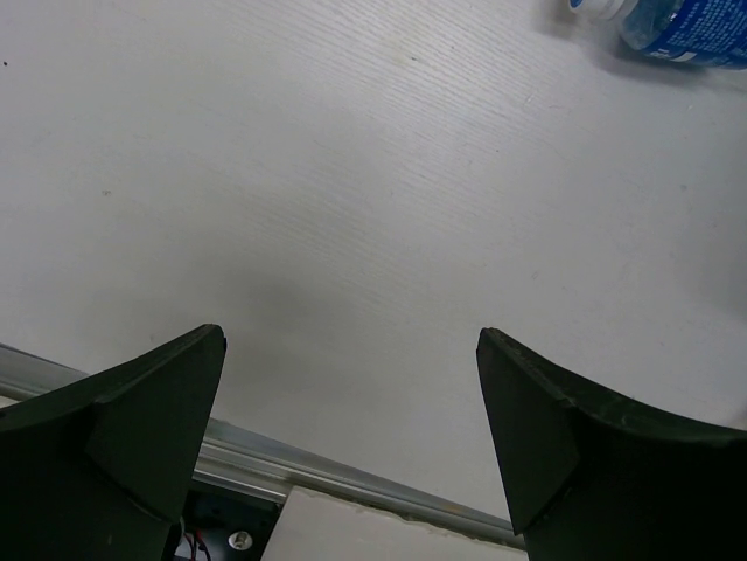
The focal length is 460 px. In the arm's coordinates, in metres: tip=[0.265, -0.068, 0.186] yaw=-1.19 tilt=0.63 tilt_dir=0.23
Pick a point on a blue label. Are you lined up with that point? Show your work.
Blue label: pixel (706, 34)
Where the gripper would land, going straight down: (330, 243)
Offset right in the image ≈ 0.208 m
Offset up in the image ≈ 0.125 m
Image right, in the arm's axes = (cos(yaw), sin(yaw)) = (cos(-1.19), sin(-1.19)) = (0.372, -0.928)
Image up, in the arm's axes = (-sin(yaw), cos(yaw)) = (0.928, 0.372)
Move = offset right × image right + offset up × image up = 0.208 × (0.372, -0.928) + 0.125 × (0.928, 0.372) = (0.193, -0.147) m
Goal = tip + move = (0.265, -0.068) + (0.193, -0.147) = (0.458, -0.215) m
Distance to move = √(0.193² + (-0.147)²) = 0.243 m
Lined up (within 0.02 m)? 0.243 ≥ 0.02, so no
